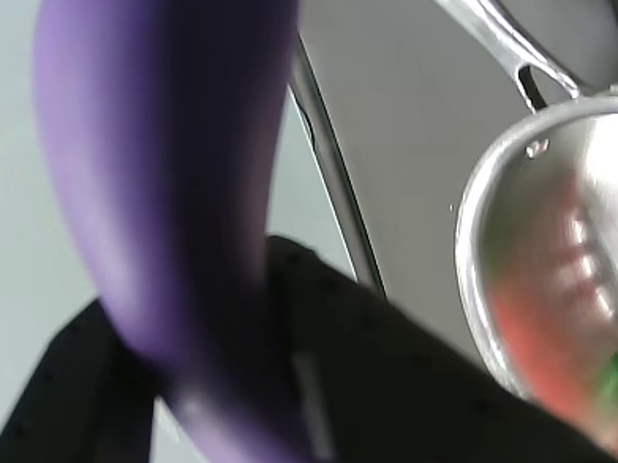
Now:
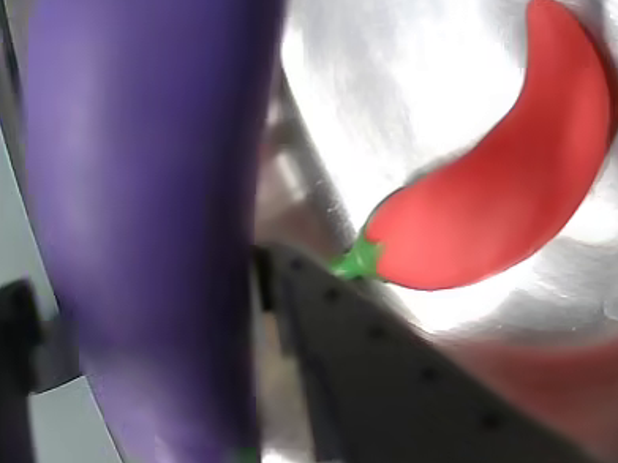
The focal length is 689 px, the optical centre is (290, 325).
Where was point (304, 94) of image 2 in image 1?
[607, 237]
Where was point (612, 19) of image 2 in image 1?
out of view
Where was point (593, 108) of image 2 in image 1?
out of view
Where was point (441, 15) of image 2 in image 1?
out of view
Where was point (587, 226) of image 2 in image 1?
out of view
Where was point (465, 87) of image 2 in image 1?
out of view
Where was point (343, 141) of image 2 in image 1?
out of view
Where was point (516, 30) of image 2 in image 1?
out of view
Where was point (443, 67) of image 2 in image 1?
out of view
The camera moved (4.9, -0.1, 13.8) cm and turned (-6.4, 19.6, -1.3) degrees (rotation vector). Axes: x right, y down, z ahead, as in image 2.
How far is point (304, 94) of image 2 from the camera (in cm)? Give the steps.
Same point in image 1: (607, 237)
Lens distortion: too large to triangulate
Depth: about 24.9 cm
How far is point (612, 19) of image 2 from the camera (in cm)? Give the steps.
Same point in image 1: out of view, so can't triangulate
Depth: about 16.7 cm
